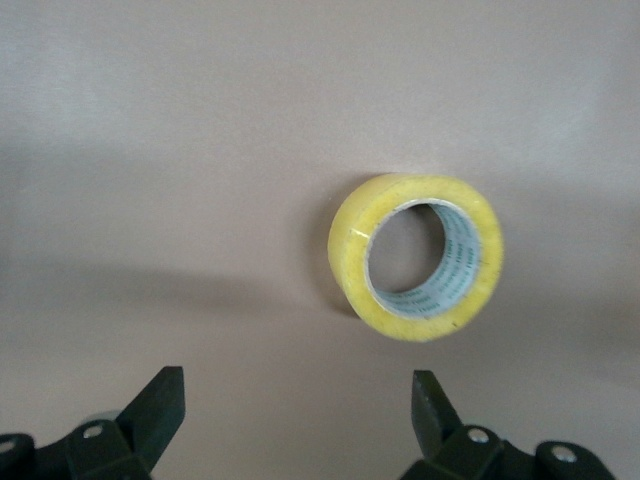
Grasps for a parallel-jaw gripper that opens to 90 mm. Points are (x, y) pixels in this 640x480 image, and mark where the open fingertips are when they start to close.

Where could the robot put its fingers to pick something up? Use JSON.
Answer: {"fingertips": [[358, 327], [388, 279]]}

